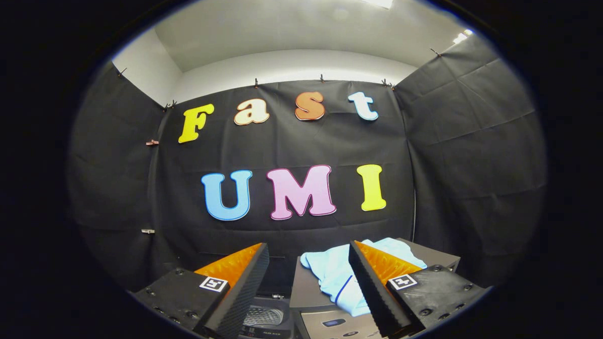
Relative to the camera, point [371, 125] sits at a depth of 95cm.
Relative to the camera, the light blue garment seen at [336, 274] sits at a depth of 31cm.
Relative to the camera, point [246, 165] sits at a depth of 90cm.
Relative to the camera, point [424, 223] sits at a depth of 73cm.
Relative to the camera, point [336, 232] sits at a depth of 79cm.
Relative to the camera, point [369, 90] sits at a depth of 102cm.
